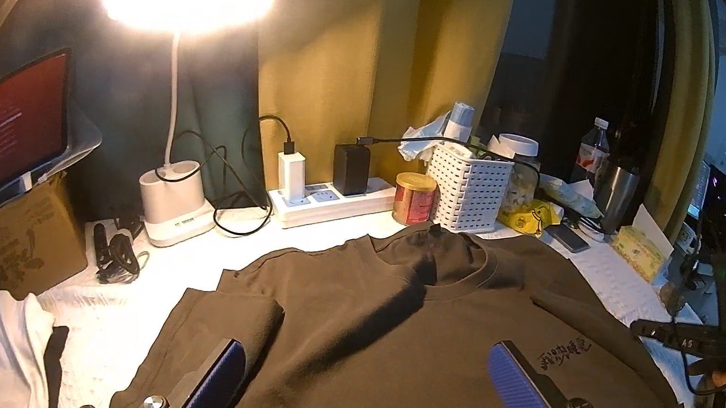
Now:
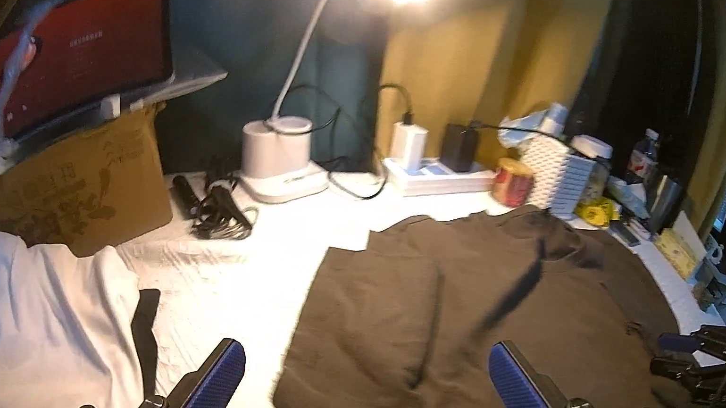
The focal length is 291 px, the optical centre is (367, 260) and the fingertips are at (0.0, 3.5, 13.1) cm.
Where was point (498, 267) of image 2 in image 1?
[355, 300]
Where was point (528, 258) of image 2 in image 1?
[395, 287]
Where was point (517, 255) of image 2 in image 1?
[384, 285]
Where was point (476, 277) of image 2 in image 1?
[323, 313]
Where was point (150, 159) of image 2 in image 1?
[60, 218]
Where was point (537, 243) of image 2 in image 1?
[411, 269]
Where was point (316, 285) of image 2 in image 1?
[167, 324]
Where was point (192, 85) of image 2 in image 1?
[81, 154]
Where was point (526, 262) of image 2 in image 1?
[390, 292]
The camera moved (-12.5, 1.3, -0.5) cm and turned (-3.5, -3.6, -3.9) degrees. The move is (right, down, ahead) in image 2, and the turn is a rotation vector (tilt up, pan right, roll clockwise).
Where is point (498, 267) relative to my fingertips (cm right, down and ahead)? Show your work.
In image 1: (355, 300)
Lens distortion: too large to triangulate
Estimated depth ≈ 25.7 cm
Right of the camera ≈ 12.5 cm
Down from the camera ≈ 0.7 cm
Offset = (right, down, depth) - fingertips = (12.5, 0.7, 25.7) - (0.0, 3.5, 13.1) = (12.5, -2.8, 12.6) cm
Between the fingers? no
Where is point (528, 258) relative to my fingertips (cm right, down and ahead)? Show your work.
In image 1: (395, 287)
Lens distortion: too large to triangulate
Estimated depth ≈ 26.2 cm
Right of the camera ≈ 16.3 cm
Down from the camera ≈ -0.2 cm
Offset = (right, down, depth) - fingertips = (16.3, -0.2, 26.2) - (0.0, 3.5, 13.1) = (16.3, -3.7, 13.1) cm
Between the fingers? no
